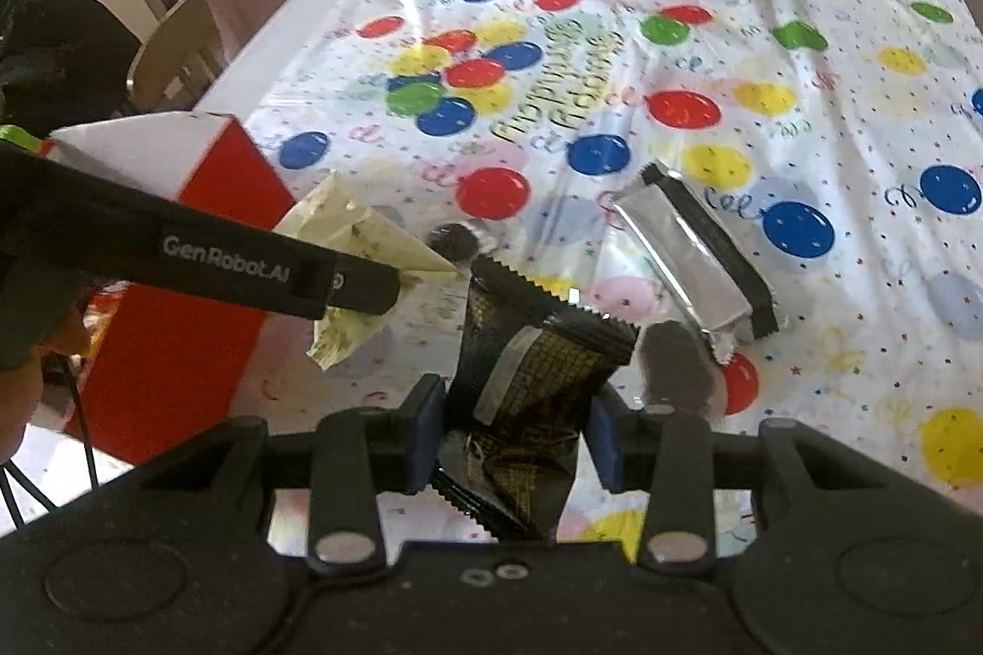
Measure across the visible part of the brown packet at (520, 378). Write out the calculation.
Actual span ≈ 5.6 cm
Edge pixels: (463, 510), (557, 297)
Span in the image = √((557 − 463)² + (510 − 297)²) = 233 px
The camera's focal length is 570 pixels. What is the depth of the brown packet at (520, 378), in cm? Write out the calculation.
Distance from the camera = focal length × actual span ÷ span in the image = 570 × 5.6 ÷ 233 = 13.7 cm
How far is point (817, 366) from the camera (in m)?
0.26
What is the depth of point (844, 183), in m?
0.31
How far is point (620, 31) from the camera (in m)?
0.45
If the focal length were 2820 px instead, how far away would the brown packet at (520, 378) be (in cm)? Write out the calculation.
Distance from the camera = focal length × actual span ÷ span in the image = 2820 × 5.6 ÷ 233 = 67.8 cm
